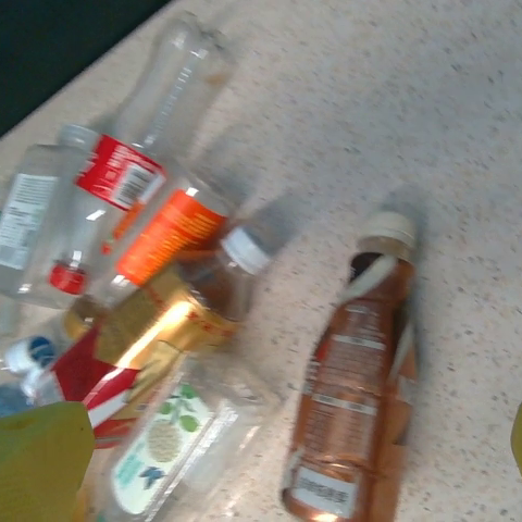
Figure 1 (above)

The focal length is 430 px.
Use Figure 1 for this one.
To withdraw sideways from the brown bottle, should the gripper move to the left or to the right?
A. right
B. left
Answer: B
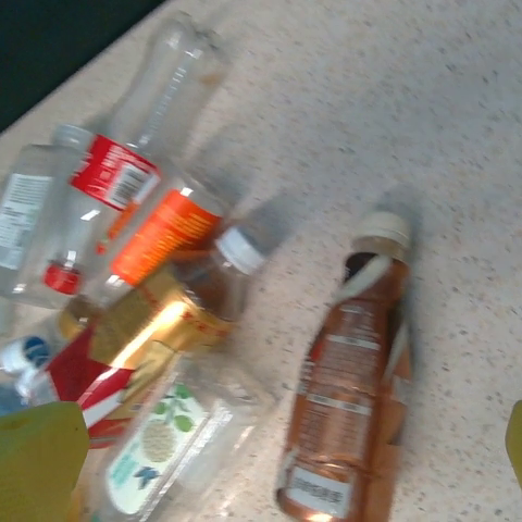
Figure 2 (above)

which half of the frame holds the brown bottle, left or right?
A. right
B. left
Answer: A
